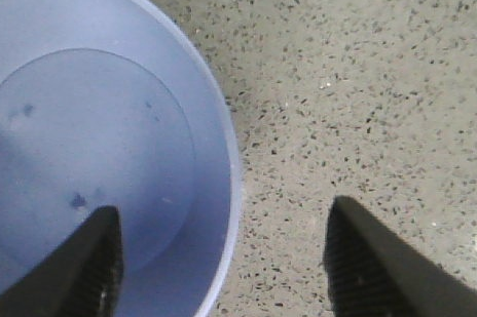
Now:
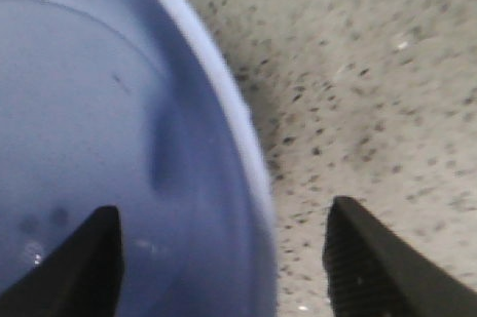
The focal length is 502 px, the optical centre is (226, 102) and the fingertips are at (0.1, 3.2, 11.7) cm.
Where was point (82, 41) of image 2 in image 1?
[124, 78]
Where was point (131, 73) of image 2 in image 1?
[154, 98]
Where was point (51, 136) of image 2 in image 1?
[100, 139]
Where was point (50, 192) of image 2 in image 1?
[95, 175]
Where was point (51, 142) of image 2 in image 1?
[100, 143]
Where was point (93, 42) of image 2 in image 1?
[130, 78]
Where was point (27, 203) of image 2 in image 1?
[79, 184]
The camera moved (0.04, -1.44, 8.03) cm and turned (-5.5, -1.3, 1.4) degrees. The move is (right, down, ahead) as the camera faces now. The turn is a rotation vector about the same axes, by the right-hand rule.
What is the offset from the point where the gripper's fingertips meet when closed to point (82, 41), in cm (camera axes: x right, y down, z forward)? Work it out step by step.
In image 1: (124, 78)
Lens distortion: small
Without the rotation = (124, 78) rotated by (5.5, 1.3, -1.4) degrees = (134, 32)
Shift in x = 134 - 82 = 52 px
Pixels from centre = 134 - 226 = -92 px
Depth = (focal length * move right - pixels from centre * move ahead) / shift = (502 * 0.04 - (-92) * 8.03) / 52 = (20.08 - (-738.76)) / 52 = 758.84 / 52 = 14.6 cm
Right of the camera = (x - centre x) * depth / focal length = (82 - 226) * 14.6 / 502 = -4.2 cm
Down from the camera = (y - centre y) * depth / focal length = (41 - 102) * 14.6 / 502 = -1.8 cm
Offset = (right, down, depth) - fingertips = (-4.2, -1.8, 14.6) - (0.1, 3.2, 11.7) = (-4.3, -5.0, 2.9) cm
Between the fingers? no
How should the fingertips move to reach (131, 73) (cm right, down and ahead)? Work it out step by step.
In image 1: (154, 98)
Lens distortion: small
Without the rotation = (154, 98) rotated by (5.5, 1.3, -1.4) degrees = (165, 51)
Shift in x = 165 - 131 = 34 px
Pixels from centre = 165 - 226 = -61 px
Depth = (focal length * move right - pixels from centre * move ahead) / shift = (502 * 0.04 - (-61) * 8.03) / 34 = (20.08 - (-489.83)) / 34 = 509.91 / 34 = 15.0 cm
Right of the camera = (x - centre x) * depth / focal length = (131 - 226) * 15.0 / 502 = -2.8 cm
Down from the camera = (y - centre y) * depth / focal length = (73 - 102) * 15.0 / 502 = -0.9 cm
Offset = (right, down, depth) - fingertips = (-2.8, -0.9, 15.0) - (0.1, 3.2, 11.7) = (-2.9, -4.1, 3.3) cm
Between the fingers? no
